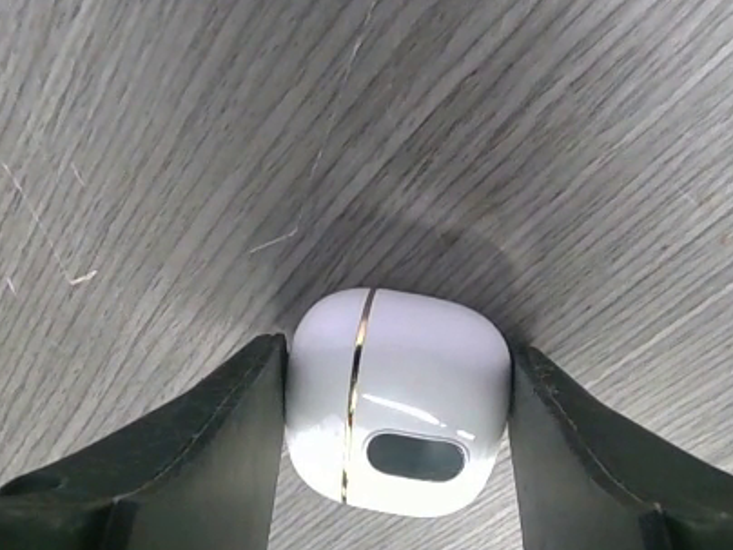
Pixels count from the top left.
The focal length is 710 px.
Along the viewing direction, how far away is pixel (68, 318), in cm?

Estimated at 16.8 centimeters.

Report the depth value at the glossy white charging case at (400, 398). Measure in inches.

Close to 5.1 inches.

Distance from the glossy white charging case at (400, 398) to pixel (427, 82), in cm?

Looks like 5.6 centimeters.

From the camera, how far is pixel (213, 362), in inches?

Pixel (213, 362) sits about 6.6 inches away.

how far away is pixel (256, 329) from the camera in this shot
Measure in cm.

Estimated at 15.8 centimeters.

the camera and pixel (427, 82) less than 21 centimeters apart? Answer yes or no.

yes

